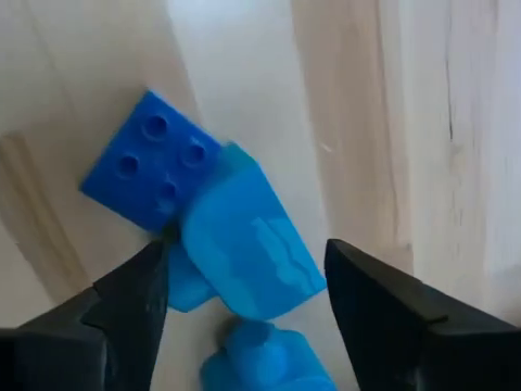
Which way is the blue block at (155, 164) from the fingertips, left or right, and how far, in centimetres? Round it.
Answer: left: 3
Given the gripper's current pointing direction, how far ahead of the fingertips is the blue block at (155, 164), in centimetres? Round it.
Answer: 2
